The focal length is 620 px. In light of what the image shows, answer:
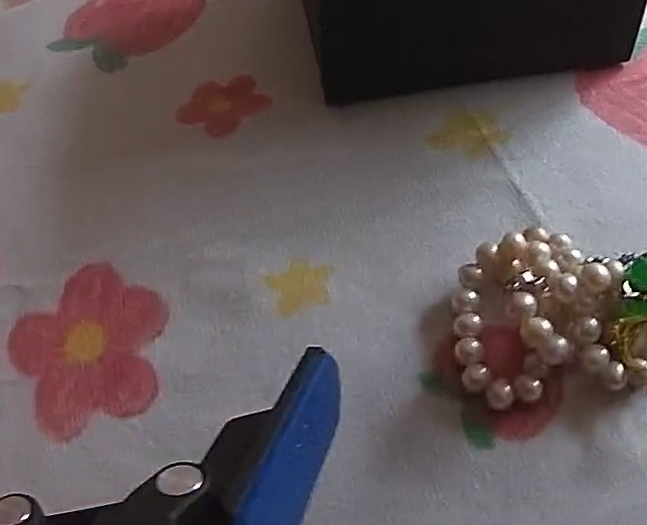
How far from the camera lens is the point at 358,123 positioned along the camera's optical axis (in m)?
0.216

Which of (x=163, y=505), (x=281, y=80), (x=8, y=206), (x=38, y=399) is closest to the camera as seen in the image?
(x=163, y=505)

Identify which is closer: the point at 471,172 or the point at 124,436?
the point at 124,436

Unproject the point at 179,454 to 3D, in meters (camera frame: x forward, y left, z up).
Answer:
(0.154, 0.039, -0.049)

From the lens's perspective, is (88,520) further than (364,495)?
No

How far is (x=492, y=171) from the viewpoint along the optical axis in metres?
0.197

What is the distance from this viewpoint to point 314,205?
0.197m

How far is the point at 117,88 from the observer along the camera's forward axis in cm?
24.7

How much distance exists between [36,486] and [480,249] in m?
0.143

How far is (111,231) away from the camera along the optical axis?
200mm

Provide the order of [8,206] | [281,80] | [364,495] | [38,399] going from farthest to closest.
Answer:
[281,80]
[8,206]
[38,399]
[364,495]

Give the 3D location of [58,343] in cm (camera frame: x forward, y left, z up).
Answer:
(17.7, 8.2, -2.6)

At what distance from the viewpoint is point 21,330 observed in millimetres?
181

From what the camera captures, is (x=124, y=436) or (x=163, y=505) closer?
(x=163, y=505)

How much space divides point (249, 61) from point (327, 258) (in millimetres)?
107

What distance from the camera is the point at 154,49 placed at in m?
0.261

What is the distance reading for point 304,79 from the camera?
235 millimetres

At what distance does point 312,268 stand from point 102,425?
7.7cm

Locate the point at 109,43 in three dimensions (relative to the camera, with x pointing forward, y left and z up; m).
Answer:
(0.269, 0.107, 0.098)

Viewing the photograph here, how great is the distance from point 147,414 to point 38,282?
6.4 centimetres

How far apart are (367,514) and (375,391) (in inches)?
1.28

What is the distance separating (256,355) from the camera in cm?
16.8
